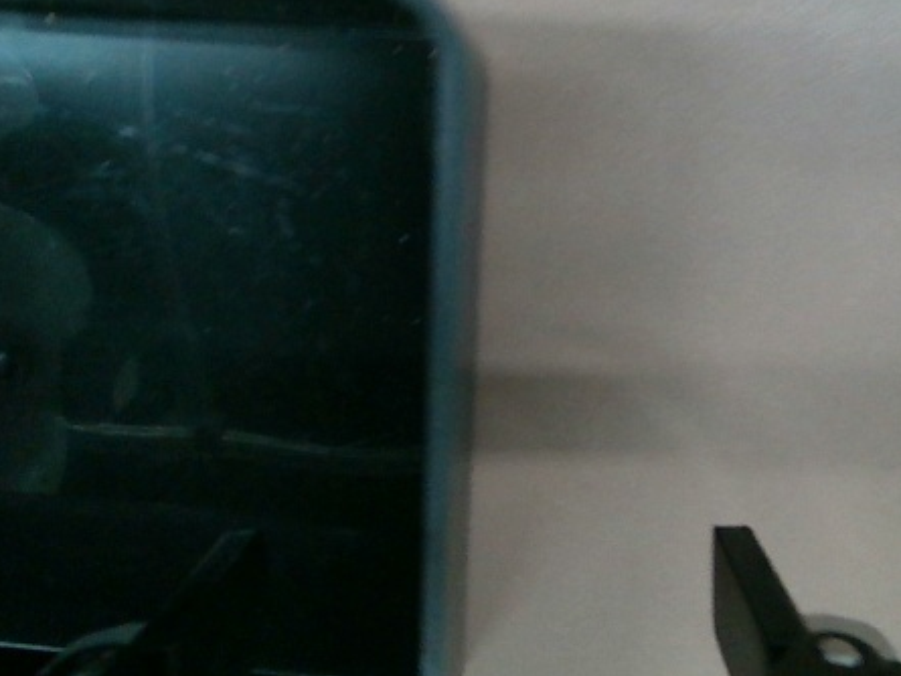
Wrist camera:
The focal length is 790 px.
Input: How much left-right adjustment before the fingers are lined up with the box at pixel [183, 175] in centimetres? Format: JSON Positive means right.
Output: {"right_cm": -9.4}
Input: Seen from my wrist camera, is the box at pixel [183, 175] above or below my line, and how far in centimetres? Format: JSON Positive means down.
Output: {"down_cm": -7.6}
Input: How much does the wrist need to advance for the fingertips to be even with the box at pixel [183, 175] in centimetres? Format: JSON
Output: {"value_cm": 7.6}
